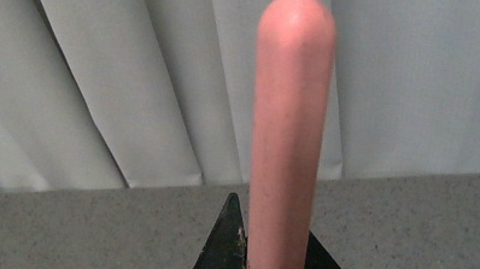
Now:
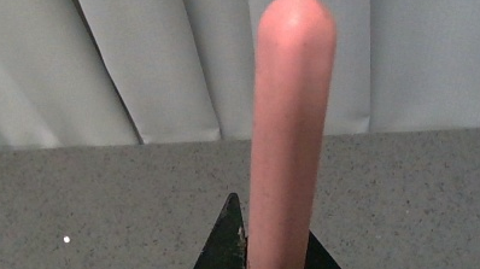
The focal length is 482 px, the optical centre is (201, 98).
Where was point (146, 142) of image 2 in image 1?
[132, 186]
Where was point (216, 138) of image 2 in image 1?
[198, 182]
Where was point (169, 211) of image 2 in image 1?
[151, 255]
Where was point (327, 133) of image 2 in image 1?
hidden
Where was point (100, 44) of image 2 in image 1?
[86, 97]
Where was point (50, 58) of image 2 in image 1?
[39, 109]
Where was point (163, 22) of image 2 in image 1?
[144, 78]
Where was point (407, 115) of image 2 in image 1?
[377, 161]
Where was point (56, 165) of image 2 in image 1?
[45, 208]
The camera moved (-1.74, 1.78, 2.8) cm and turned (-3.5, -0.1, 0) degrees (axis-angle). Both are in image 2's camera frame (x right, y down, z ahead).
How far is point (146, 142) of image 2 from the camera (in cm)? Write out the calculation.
Match in image 1: (132, 186)
Lens distortion: small
With the camera's turn undone = (132, 186) rotated by (3.5, 0.1, 0) degrees = (133, 156)
Shift in y = 156 - 142 = 14 px
Pixels from centre = 156 - 98 = 58 px
Depth = (focal length · move down - pixels from centre · move ahead) / shift = (482 · 1.78 - 58 · 2.8) / 14 = (857.96 - 162.4) / 14 = 695.56 / 14 = 49.7 cm
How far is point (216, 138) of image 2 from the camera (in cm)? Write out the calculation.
Match in image 1: (198, 182)
Lens distortion: small
With the camera's turn undone = (198, 182) rotated by (3.5, 0.1, 0) degrees = (199, 152)
Shift in x = 199 - 216 = -17 px
Pixels from centre = 199 - 201 = -2 px
Depth = (focal length · move right - pixels from centre · move ahead) / shift = (482 · (-1.74) - (-2) · 2.8) / (-17) = (-838.68 - (-5.6)) / (-17) = -833.08 / (-17) = 49.0 cm
